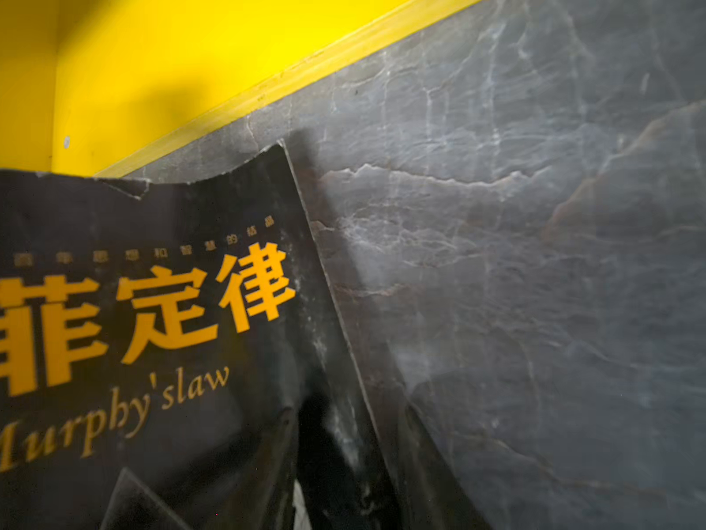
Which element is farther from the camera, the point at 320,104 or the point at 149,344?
the point at 320,104

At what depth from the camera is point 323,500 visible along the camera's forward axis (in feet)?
0.317

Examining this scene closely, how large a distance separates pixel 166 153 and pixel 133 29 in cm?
8.2

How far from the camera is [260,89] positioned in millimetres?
126

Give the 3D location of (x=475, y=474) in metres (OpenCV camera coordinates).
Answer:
(0.036, 0.057, 0.089)

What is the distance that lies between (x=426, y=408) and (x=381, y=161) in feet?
0.260

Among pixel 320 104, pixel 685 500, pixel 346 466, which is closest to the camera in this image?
pixel 685 500

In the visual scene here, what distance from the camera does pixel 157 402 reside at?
3.36 inches

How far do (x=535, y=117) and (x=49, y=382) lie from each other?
0.474 ft

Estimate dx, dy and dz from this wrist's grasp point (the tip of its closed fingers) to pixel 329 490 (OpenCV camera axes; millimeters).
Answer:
(-4, 20, 1)

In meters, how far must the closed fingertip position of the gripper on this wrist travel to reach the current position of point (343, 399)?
0.008

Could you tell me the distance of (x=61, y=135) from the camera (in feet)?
0.747

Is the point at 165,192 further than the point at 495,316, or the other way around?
the point at 165,192

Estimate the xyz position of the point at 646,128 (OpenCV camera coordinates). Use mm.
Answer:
(72, -31, 74)

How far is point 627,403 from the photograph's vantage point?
7.4cm

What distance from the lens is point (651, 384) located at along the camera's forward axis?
0.072 m

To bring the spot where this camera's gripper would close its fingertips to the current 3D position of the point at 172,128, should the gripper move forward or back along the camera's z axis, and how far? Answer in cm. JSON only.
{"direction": "forward", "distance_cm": 5.9}

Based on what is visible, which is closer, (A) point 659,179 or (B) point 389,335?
(A) point 659,179

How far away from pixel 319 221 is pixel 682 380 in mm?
109

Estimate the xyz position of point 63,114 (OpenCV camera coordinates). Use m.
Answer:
(-0.231, -0.113, 0.226)

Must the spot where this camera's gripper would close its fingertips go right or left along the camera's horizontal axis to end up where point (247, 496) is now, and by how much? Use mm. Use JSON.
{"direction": "left", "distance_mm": 19}

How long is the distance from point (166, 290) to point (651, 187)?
13.9cm

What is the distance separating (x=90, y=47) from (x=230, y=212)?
0.219 metres

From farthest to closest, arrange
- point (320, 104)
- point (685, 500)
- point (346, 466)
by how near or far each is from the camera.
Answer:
point (320, 104)
point (346, 466)
point (685, 500)

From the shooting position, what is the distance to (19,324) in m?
0.072

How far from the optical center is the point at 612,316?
0.248ft

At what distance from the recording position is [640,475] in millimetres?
73
